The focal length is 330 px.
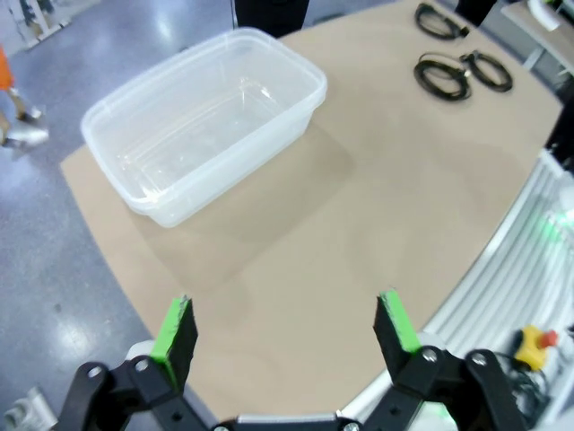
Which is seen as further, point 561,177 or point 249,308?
point 561,177

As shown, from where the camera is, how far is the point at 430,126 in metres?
0.58

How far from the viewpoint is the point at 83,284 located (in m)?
1.24

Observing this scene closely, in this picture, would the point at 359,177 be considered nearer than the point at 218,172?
No

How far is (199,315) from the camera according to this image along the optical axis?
40.9cm

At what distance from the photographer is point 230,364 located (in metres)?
0.39

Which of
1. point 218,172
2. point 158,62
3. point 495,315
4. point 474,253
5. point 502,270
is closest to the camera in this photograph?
point 218,172

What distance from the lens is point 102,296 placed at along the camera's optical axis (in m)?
1.23

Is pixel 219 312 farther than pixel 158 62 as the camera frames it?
No

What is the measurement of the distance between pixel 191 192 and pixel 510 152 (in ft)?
2.13

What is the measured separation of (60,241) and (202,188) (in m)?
1.35

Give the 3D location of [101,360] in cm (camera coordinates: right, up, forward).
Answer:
(-77.0, -58.2, 111.9)

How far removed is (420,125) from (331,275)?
355 mm

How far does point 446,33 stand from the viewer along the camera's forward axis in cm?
76.0

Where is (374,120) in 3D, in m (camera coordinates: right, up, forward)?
(0.164, 0.186, 0.572)

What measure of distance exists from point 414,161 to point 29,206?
71.58 inches

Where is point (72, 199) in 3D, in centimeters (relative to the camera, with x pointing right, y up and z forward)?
(-109.0, 10.7, 140.5)

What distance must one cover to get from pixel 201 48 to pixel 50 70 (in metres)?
2.30

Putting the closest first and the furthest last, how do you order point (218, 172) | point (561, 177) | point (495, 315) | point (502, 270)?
point (218, 172)
point (495, 315)
point (502, 270)
point (561, 177)

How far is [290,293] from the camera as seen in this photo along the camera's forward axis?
1.417ft

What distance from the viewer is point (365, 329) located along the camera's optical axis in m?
0.42

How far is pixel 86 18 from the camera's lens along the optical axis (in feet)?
6.85

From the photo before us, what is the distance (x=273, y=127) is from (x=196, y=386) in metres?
0.35
